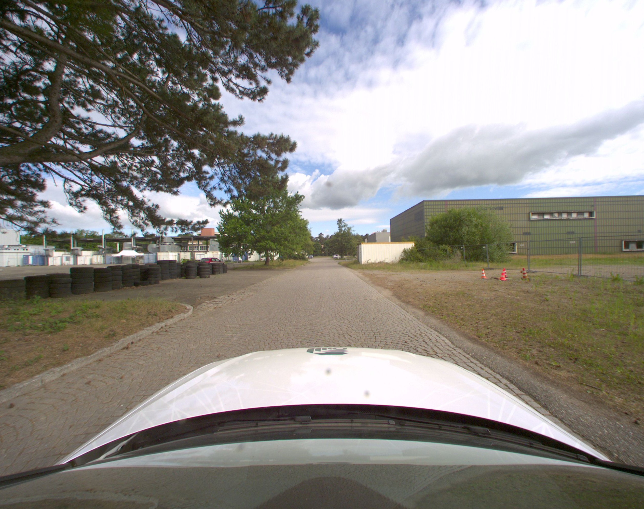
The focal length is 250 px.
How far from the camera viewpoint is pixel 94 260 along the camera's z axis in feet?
215

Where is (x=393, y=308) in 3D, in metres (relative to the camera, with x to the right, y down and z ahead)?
(1.94, 1.45, 6.71)

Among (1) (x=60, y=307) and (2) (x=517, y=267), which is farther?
(2) (x=517, y=267)

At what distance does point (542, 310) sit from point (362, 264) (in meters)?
20.6

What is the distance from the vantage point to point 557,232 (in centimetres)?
4176

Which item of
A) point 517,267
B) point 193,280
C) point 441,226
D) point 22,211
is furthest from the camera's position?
point 441,226

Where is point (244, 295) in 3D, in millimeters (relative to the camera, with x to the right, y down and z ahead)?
(-3027, 1598, 9642)

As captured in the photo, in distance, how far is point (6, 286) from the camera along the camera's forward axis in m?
8.42

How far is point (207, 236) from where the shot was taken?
2542 inches

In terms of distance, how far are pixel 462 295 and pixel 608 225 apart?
181 feet

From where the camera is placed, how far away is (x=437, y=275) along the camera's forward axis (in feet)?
51.5

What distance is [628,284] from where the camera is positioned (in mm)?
9282

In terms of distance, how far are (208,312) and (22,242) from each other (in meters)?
5.60

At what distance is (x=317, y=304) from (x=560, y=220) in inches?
2112

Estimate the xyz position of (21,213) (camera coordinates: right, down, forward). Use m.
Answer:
(-8.30, -1.11, 6.88)

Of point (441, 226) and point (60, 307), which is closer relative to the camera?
point (60, 307)

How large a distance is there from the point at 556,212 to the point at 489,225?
27766mm

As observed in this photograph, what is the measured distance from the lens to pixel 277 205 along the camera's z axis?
28.3 m

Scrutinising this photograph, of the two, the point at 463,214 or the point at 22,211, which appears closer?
the point at 22,211

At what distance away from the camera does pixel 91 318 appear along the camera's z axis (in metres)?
5.17

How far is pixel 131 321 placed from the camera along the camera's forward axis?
5370 millimetres

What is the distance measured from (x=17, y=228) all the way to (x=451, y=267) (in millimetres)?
24180

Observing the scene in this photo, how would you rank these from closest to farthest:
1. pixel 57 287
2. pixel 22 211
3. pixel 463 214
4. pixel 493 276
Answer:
pixel 22 211
pixel 57 287
pixel 493 276
pixel 463 214
